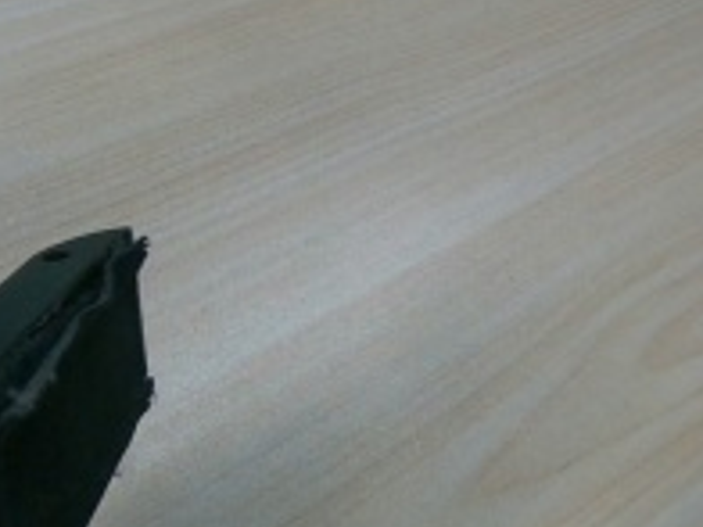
Out of the surface at (102, 292) and the surface at (170, 320), the one further from the camera is the surface at (170, 320).
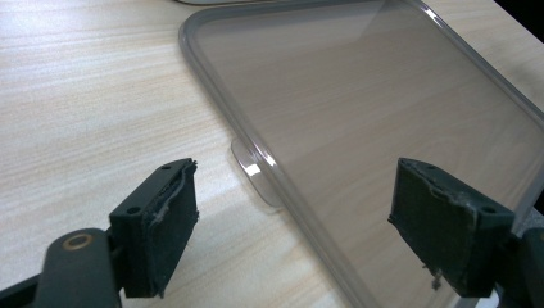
Out of the surface at (312, 185) and the surface at (157, 217), the one further from the camera is the surface at (312, 185).
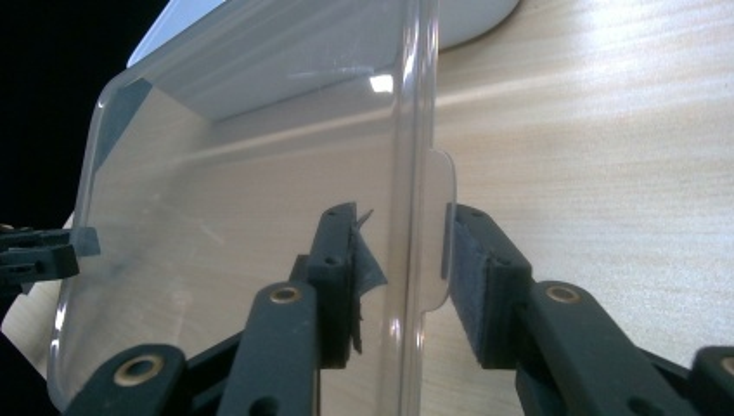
Out of the surface at (540, 35) and the surface at (634, 130), the one further from the camera is the surface at (540, 35).
